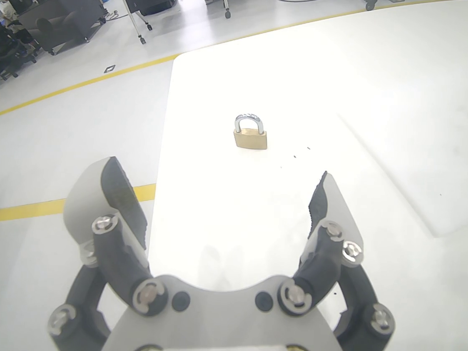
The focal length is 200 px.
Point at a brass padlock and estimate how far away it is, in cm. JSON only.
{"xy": [247, 138], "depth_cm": 27.3}
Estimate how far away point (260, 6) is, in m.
2.105
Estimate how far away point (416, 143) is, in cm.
23.8
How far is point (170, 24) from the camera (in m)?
2.336
